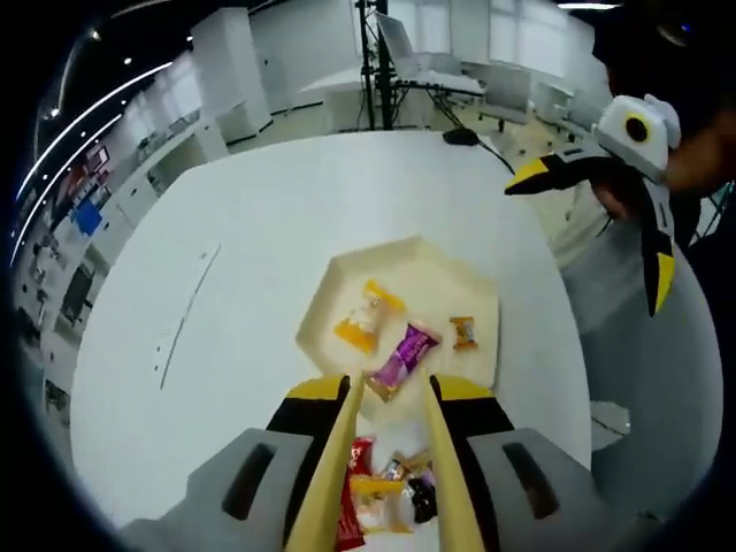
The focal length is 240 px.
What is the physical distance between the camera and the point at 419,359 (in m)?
0.227

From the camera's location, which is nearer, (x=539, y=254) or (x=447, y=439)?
(x=447, y=439)

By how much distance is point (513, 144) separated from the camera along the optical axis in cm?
216.7

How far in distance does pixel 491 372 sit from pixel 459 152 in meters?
0.501

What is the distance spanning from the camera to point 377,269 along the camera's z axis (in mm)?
306

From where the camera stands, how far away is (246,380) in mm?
232

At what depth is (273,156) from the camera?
592 millimetres

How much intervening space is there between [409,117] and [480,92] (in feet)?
6.304

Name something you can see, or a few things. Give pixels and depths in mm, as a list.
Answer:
- tray [345, 276]: 300 mm
- white table [230, 299]: 304 mm

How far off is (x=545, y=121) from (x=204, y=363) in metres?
4.735

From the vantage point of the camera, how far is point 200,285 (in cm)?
32.3

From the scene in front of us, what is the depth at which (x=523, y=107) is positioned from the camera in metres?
1.834

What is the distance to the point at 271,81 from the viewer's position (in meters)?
2.993

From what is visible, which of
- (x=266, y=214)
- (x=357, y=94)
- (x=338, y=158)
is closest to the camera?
(x=266, y=214)

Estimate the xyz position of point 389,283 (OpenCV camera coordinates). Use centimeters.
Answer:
(0.3, 1.3, 29.7)

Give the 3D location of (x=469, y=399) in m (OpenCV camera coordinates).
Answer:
(0.031, 0.048, 0.079)

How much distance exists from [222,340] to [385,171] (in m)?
0.423

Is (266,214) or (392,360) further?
(266,214)
